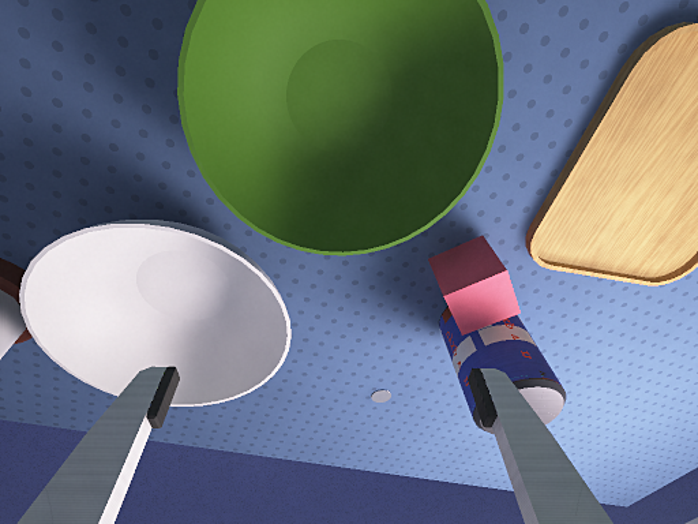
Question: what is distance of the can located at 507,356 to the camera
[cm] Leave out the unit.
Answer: 29.9

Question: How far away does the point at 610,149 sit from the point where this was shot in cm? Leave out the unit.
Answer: 29.0

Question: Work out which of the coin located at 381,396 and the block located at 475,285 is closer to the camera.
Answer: block

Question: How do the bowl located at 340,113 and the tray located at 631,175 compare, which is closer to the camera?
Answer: bowl

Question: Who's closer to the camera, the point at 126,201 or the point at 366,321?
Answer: point at 126,201

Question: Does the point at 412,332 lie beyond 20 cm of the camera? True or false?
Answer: True

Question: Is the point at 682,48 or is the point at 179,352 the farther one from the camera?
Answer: point at 179,352

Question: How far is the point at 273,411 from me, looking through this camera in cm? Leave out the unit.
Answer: 45.7

